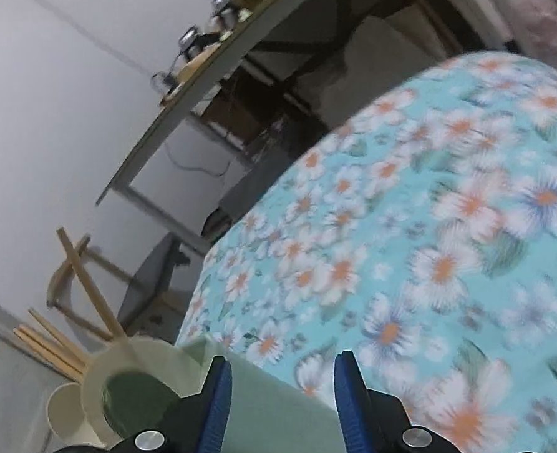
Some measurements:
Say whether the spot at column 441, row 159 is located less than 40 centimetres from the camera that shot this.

Yes.

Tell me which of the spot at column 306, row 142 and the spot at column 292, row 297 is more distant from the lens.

The spot at column 306, row 142.

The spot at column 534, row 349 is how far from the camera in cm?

16.6 centimetres.

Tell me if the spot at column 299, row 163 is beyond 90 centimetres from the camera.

No.

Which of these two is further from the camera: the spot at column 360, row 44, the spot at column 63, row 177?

The spot at column 63, row 177.

